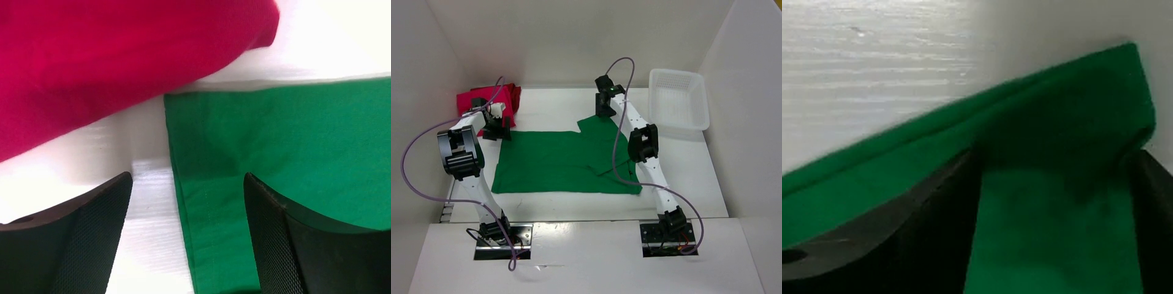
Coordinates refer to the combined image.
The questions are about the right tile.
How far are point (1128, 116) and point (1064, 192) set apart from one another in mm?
29

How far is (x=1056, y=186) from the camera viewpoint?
14.8 centimetres

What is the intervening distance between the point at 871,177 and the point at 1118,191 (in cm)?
6.9

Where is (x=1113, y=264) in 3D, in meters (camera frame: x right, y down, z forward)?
(0.040, 0.034, 0.155)

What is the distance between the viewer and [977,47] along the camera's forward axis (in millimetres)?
137

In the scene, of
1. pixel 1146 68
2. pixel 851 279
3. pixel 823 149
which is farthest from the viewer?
pixel 823 149

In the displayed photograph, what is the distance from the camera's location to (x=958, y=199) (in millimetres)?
125

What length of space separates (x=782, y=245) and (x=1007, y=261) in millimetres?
67

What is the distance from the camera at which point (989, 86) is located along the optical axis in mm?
142

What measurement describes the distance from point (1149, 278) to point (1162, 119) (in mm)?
45

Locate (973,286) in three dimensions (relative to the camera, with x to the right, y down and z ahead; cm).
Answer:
(-0.1, 4.2, 16.9)

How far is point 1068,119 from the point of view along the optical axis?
137mm

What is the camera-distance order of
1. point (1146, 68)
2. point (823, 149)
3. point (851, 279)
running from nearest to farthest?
point (851, 279) → point (1146, 68) → point (823, 149)

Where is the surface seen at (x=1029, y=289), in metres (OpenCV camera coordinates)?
(0.016, 0.043, 0.166)

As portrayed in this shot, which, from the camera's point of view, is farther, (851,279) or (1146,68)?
(1146,68)

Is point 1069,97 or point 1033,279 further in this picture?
point 1033,279

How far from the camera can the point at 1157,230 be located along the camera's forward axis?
0.097 metres

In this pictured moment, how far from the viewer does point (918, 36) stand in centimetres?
13.9

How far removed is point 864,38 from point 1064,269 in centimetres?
8.5

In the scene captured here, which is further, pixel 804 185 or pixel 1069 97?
pixel 804 185

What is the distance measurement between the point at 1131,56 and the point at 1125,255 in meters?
0.060

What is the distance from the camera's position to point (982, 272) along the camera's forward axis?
0.543 feet

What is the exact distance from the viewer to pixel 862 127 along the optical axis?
15.5 centimetres
